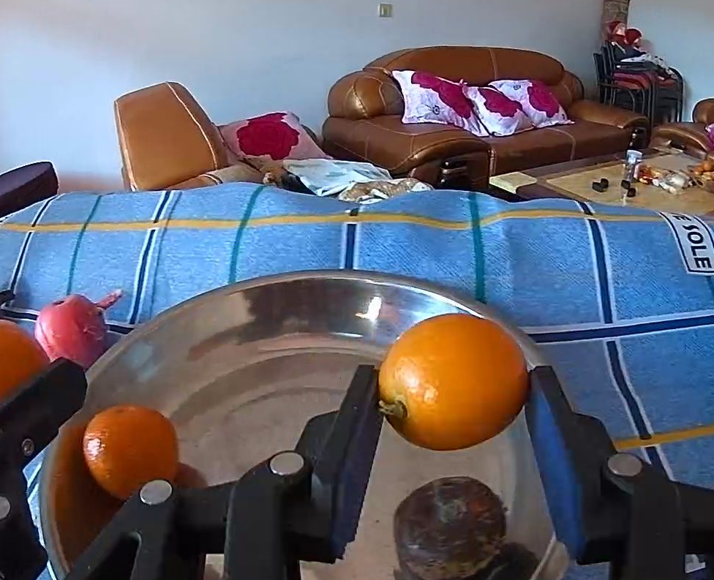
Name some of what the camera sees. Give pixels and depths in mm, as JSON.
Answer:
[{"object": "small mandarin", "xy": [131, 450], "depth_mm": 164}, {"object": "smooth orange", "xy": [455, 380], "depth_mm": 101}, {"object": "dark brown shrivelled fruit", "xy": [450, 530], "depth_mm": 135}]

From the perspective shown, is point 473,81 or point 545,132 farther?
point 473,81

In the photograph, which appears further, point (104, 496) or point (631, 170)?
point (631, 170)

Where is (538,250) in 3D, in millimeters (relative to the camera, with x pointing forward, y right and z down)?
(257, 110, -24)

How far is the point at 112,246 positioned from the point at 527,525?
0.329 metres

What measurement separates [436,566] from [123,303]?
27.1cm

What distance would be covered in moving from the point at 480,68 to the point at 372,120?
96.4cm

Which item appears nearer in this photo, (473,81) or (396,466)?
(396,466)

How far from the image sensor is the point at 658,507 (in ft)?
0.180

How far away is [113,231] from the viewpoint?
0.319 metres

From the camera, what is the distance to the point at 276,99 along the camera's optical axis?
240.2 cm

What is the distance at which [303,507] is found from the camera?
2.86 inches

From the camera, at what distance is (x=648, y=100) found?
9.144ft

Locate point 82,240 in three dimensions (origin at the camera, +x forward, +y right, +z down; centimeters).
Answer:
(32.0, -23.1, -3.6)

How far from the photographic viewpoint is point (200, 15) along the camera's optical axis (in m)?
1.980

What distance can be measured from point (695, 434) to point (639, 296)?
9.4cm

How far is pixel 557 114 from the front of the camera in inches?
99.75

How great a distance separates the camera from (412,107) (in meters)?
2.195
